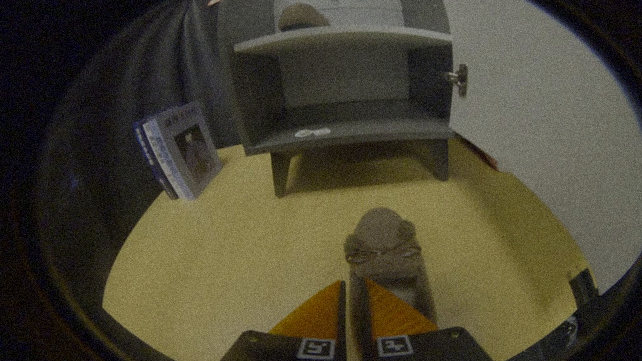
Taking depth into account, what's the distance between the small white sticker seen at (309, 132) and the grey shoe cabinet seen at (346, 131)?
6.0 cm
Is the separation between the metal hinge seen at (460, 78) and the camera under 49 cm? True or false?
true
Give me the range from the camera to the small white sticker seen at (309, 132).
33.6 cm
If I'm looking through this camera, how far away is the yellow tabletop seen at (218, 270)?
25.9 cm
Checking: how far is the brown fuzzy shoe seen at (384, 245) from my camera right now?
17.8 cm
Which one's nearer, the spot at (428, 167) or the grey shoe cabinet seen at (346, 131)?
the grey shoe cabinet seen at (346, 131)
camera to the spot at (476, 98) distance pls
20.0 cm
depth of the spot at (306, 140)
30.7 cm
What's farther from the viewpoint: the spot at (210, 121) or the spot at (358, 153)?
the spot at (210, 121)
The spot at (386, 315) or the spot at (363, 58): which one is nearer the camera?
the spot at (386, 315)
